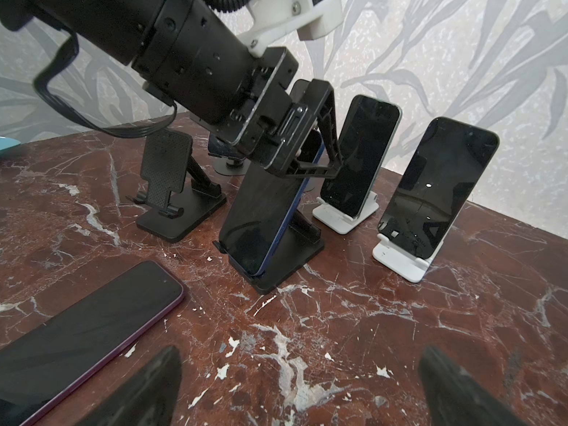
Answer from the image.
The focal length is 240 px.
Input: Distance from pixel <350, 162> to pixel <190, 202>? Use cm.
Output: 24.7 cm.
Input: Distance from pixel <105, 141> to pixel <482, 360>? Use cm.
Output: 70.6 cm.
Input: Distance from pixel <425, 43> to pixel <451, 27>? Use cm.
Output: 4.2 cm.
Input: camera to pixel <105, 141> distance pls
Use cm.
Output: 54.1 cm.
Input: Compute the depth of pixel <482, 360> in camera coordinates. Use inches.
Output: 9.0 in.
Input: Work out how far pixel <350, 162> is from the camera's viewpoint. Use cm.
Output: 34.2 cm.
